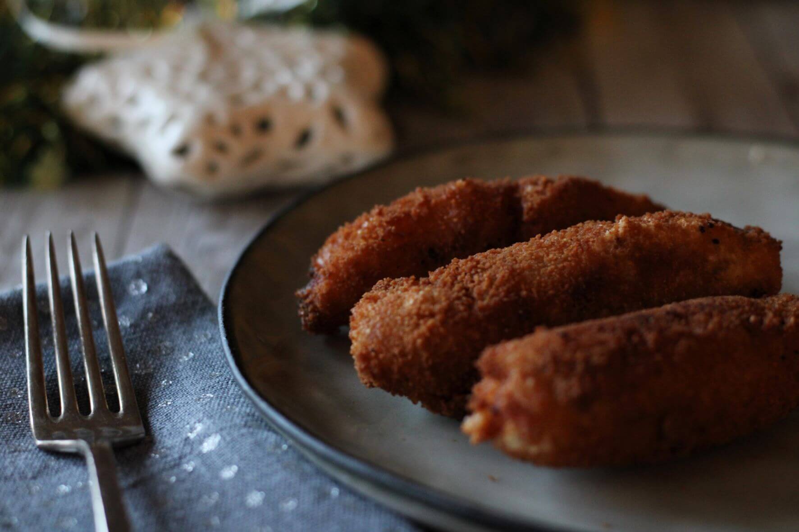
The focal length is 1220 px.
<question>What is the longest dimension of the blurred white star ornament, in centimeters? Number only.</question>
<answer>10.9</answer>
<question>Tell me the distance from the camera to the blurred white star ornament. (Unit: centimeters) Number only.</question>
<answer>40.7</answer>
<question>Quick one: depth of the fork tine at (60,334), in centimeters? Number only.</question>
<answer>28.5</answer>
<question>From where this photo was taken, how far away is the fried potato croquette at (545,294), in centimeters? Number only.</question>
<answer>26.6</answer>
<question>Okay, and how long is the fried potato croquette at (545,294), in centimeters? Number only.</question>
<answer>9.5</answer>
